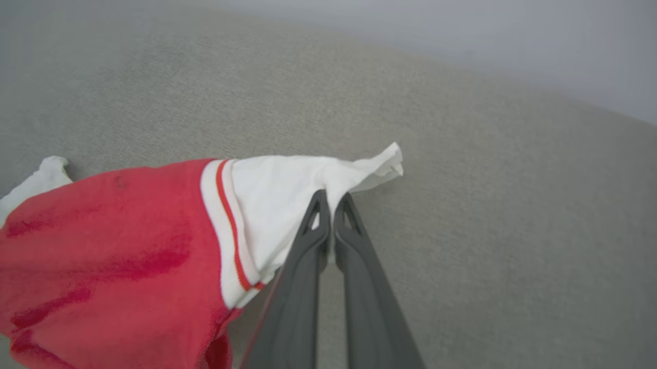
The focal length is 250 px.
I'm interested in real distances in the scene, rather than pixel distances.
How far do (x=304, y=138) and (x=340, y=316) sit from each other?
16.0cm

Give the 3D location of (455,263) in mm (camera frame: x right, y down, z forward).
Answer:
(102, 65, 198)

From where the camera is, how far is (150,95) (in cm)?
27.6

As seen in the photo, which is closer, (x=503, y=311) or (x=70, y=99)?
(x=503, y=311)

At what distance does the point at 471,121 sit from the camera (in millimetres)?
256

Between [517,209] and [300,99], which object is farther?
[300,99]

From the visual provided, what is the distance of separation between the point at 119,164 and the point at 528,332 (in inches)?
15.08

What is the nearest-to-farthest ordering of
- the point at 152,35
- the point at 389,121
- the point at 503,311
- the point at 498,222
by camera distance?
1. the point at 503,311
2. the point at 498,222
3. the point at 389,121
4. the point at 152,35

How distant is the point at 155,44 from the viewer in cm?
31.7

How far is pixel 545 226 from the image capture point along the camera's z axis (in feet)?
0.688

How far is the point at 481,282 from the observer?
19.2 centimetres

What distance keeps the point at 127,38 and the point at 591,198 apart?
0.567 m

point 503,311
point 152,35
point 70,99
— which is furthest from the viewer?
point 152,35

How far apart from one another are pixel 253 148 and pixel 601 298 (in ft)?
1.064

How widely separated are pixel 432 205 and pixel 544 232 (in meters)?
0.098

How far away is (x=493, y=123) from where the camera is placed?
0.256 metres

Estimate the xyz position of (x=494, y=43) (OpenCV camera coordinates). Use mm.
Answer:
(274, -227, 399)

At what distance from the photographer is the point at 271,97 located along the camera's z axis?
0.887 ft

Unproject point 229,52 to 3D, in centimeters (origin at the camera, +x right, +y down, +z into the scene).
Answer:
(-12.1, -16.1, 30.6)

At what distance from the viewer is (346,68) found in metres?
0.291

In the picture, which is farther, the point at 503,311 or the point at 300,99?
the point at 300,99

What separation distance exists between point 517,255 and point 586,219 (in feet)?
0.270

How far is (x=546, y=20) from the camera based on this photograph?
342 mm
